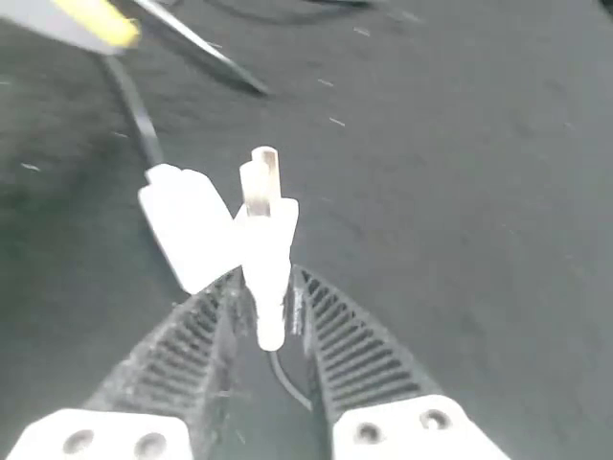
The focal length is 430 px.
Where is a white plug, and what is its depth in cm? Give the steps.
Location: (188, 216)
Edge pixels: (156, 239), (225, 205)
Size in pixels = √((225 - 156)² + (239 - 205)²) = 77 px
True size ≈ 3.4 cm
Distance from the camera = focal length × true size / size in pixels = 430 × 3.4 / 77 = 19.0 cm
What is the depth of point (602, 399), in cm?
26.6
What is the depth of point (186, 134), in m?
0.211
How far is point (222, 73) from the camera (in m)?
0.223
